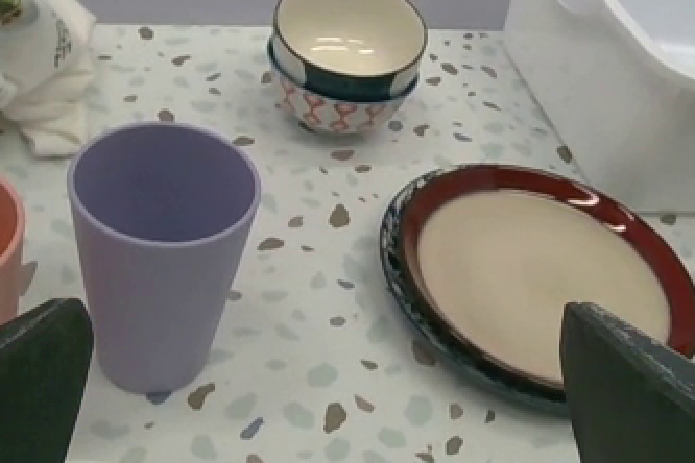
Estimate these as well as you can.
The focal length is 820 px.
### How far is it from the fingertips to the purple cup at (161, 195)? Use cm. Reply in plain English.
The gap between the jaw tips and the purple cup at (161, 195) is about 28.6 cm.

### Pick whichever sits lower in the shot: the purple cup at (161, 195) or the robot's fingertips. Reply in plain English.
The robot's fingertips are lower in the shot.

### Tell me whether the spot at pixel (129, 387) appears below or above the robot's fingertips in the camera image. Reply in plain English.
The spot at pixel (129, 387) appears below the robot's fingertips in the camera image.

